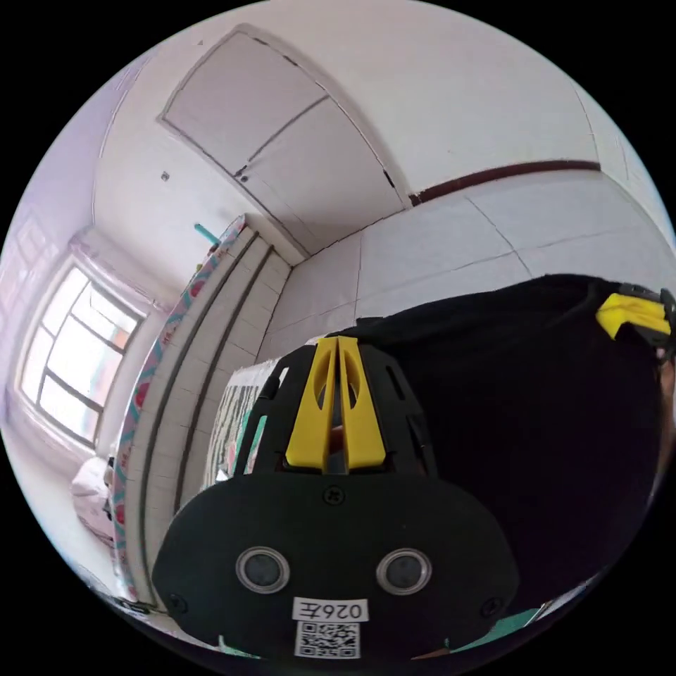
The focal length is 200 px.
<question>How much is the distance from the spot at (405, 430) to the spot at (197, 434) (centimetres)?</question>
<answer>155.7</answer>
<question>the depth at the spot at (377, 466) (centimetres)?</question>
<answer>6.2</answer>
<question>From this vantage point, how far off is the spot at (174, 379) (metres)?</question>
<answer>1.026</answer>
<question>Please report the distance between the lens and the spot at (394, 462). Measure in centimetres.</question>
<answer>6.0</answer>
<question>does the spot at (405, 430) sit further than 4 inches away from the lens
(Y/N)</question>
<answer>N</answer>
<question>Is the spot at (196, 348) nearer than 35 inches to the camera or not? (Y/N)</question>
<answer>N</answer>
